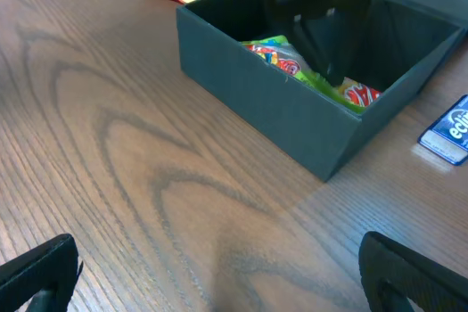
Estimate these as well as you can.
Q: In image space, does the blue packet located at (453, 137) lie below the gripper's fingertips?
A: no
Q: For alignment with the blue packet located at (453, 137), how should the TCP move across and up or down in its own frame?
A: right: 21.1 centimeters, then down: 2.4 centimeters
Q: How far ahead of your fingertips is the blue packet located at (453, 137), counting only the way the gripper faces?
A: 16.6 centimeters
